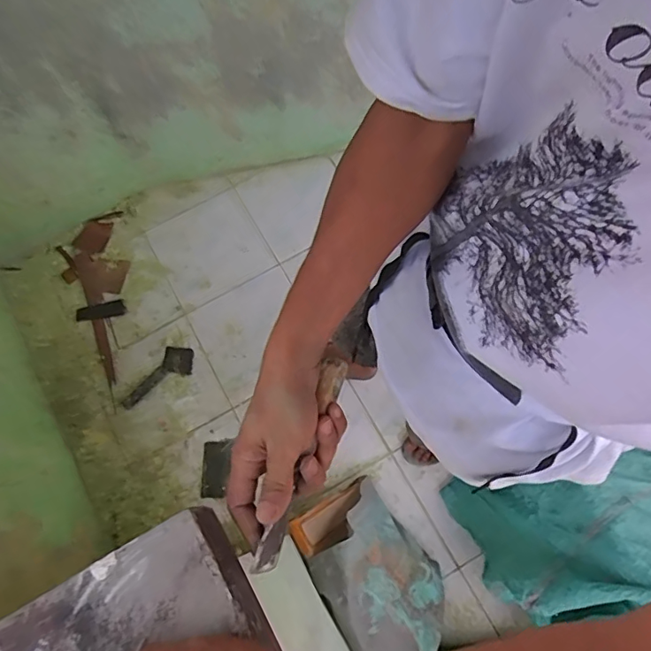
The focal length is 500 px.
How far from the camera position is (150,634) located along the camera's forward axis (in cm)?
35.0

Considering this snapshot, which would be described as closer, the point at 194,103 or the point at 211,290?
the point at 194,103

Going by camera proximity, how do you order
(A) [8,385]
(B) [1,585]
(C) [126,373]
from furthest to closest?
(C) [126,373] > (A) [8,385] > (B) [1,585]

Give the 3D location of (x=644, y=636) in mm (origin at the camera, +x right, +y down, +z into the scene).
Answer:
(145, 141, 228)

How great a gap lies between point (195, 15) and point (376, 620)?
50.63 inches

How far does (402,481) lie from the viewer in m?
1.237

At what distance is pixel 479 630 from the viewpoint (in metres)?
1.146

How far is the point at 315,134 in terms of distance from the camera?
1380mm

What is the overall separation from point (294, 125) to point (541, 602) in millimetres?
1213

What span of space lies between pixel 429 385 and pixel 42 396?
1184 mm

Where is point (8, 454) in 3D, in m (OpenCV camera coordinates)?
(-0.665, 0.270, 1.054)

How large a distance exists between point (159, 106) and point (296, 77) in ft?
1.274

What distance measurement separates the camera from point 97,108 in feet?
3.950

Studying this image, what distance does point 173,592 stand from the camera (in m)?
0.360

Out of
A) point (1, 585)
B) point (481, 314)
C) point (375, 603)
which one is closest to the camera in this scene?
point (481, 314)

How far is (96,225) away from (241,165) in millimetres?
475

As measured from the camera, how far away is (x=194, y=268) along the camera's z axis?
1.437 metres

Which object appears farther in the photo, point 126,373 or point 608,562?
point 126,373

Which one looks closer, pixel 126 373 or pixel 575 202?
pixel 575 202

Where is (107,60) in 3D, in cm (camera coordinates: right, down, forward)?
(-46.5, -56.4, 107.1)

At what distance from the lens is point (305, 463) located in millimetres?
403

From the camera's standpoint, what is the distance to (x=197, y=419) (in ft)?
4.325

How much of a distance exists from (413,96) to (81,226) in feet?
4.600
